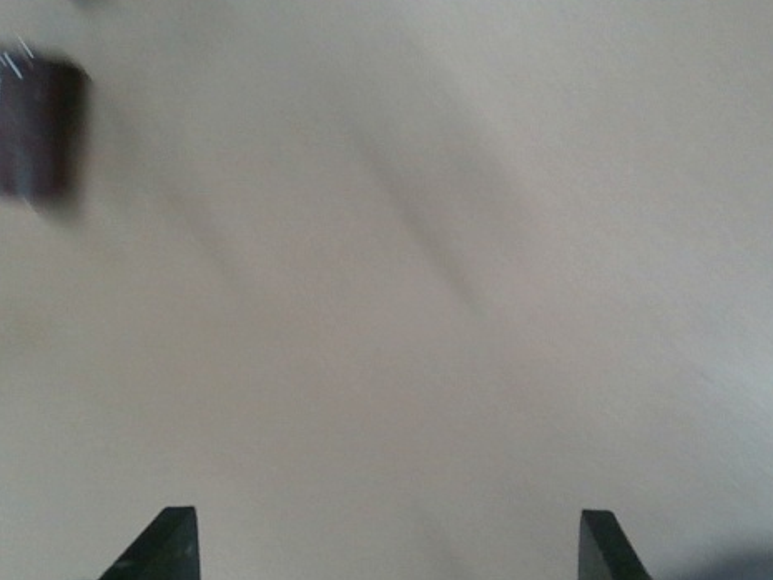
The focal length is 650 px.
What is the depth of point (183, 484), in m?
0.313
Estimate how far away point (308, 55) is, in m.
0.257
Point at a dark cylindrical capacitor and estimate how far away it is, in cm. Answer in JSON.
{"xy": [35, 122], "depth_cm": 26.5}
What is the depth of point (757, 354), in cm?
25.0
